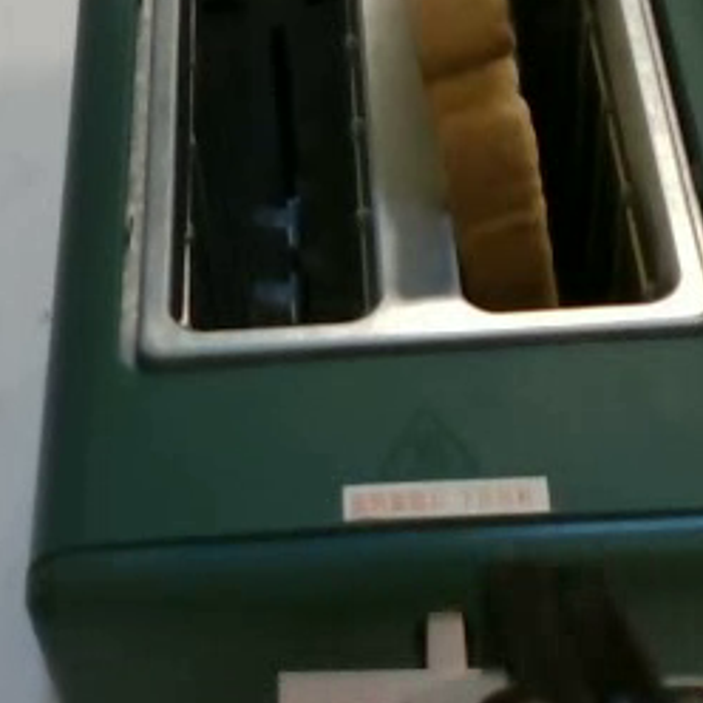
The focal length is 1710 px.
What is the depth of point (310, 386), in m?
0.268
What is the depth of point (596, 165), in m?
0.335
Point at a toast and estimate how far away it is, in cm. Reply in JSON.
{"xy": [466, 24], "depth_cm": 27.2}
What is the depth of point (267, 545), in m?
0.253
